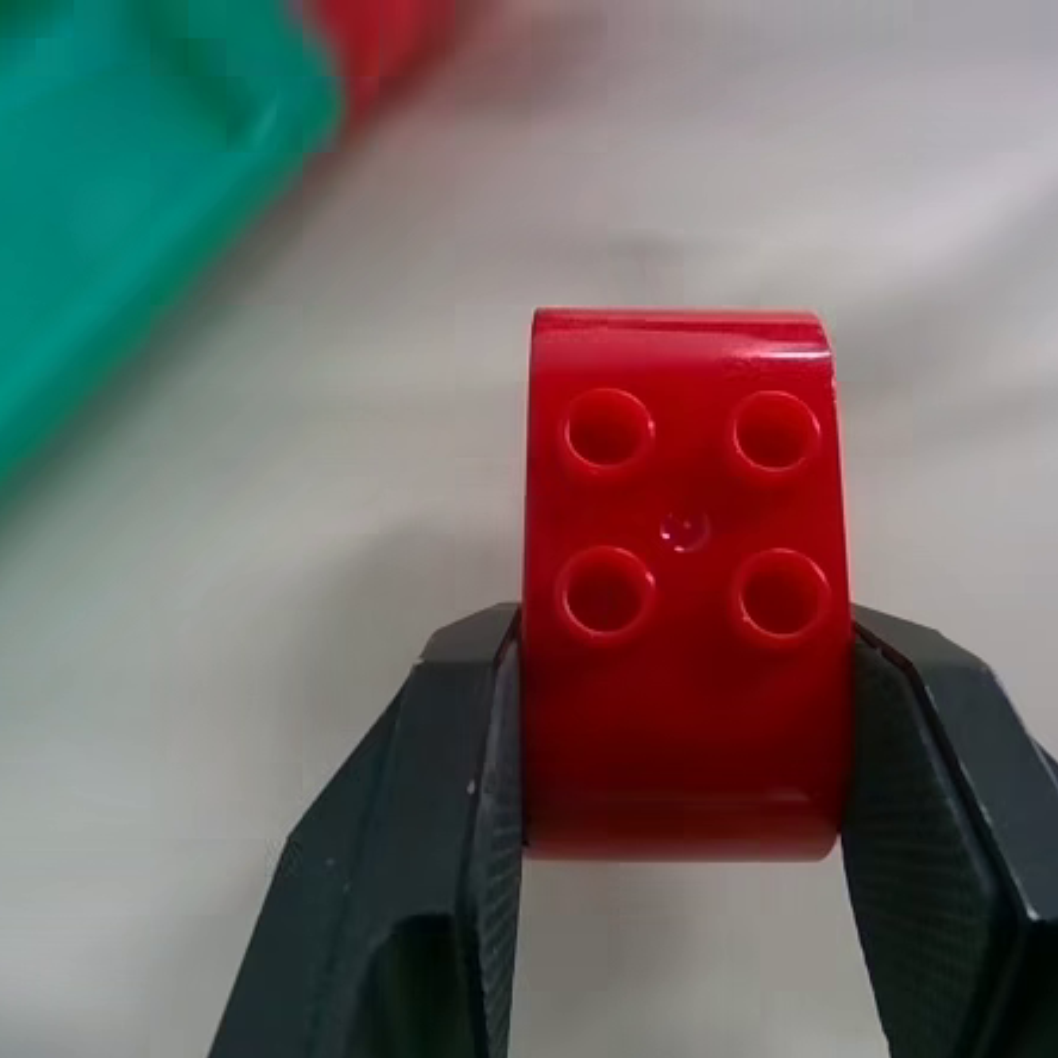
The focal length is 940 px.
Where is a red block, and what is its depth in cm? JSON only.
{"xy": [685, 537], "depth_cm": 9.0}
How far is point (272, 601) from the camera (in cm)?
11.8
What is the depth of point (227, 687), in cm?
11.5
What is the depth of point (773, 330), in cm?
9.9
